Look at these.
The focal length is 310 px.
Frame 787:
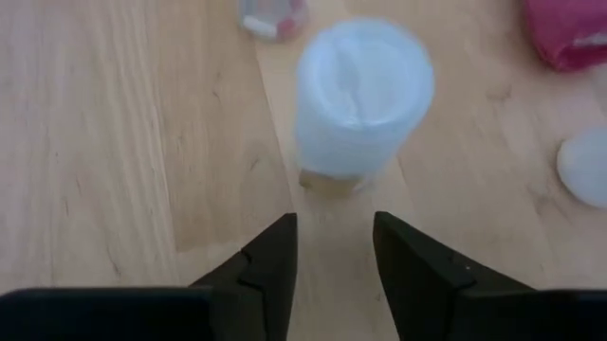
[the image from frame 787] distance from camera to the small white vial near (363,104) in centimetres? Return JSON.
{"answer_cm": 7.2}
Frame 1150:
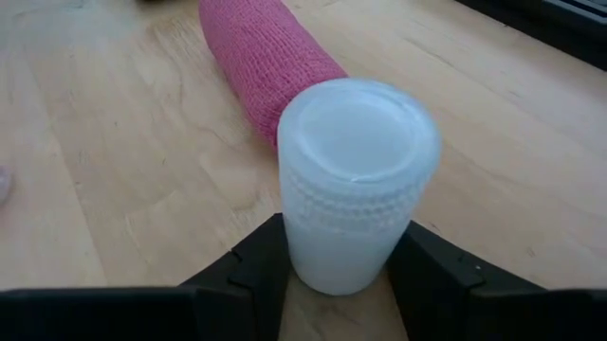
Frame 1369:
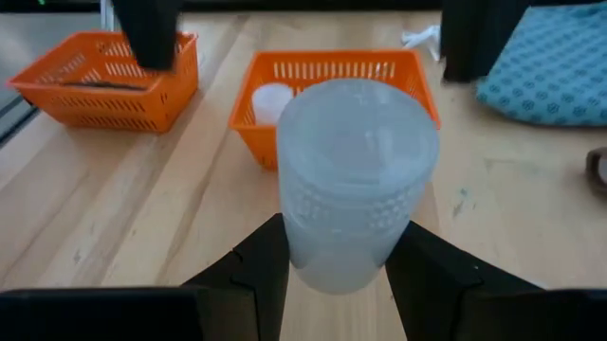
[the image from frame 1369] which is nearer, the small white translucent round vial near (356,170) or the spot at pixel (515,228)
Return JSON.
{"answer": "small white translucent round vial near (356,170)"}
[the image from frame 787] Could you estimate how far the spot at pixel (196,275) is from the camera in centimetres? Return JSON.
{"answer_cm": 11.3}
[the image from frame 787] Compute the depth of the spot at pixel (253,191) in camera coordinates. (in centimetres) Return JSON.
{"answer_cm": 12.2}
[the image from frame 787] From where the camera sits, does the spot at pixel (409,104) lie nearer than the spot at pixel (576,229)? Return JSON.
{"answer": true}
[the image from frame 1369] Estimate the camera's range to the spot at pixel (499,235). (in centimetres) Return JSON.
{"answer_cm": 21.3}
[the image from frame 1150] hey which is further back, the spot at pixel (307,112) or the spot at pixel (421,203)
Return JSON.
{"answer": "spot at pixel (421,203)"}
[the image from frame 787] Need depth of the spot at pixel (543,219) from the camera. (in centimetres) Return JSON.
{"answer_cm": 11.9}
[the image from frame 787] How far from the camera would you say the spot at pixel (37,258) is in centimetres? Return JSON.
{"answer_cm": 11.5}
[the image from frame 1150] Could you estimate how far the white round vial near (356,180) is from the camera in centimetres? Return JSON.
{"answer_cm": 5.9}
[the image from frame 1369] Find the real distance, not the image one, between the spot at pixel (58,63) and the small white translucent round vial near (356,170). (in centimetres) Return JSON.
{"answer_cm": 39.8}
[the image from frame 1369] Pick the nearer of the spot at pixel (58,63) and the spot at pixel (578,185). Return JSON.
{"answer": "spot at pixel (578,185)"}
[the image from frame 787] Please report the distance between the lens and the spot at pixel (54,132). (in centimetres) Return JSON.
{"answer_cm": 12.9}
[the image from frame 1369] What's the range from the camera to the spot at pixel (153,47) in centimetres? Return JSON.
{"answer_cm": 6.4}
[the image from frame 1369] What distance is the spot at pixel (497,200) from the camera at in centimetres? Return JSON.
{"answer_cm": 23.2}
